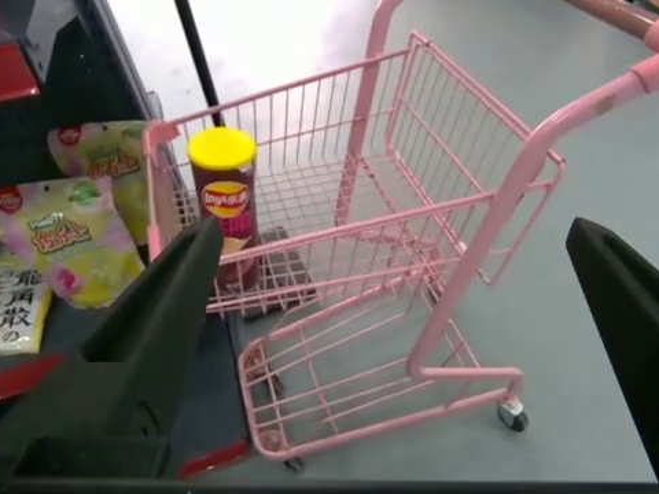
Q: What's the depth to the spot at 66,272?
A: Looks like 67cm.
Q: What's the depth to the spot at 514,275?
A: Looks like 135cm.
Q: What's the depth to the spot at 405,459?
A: Looks like 103cm.
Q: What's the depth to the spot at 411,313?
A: Looks like 124cm.
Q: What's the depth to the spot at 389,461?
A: Looks like 102cm.
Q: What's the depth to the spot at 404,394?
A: Looks like 110cm.
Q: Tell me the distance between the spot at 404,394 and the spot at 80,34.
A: Somewhere around 96cm.
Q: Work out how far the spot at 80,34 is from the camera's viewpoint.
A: It's 64cm away.
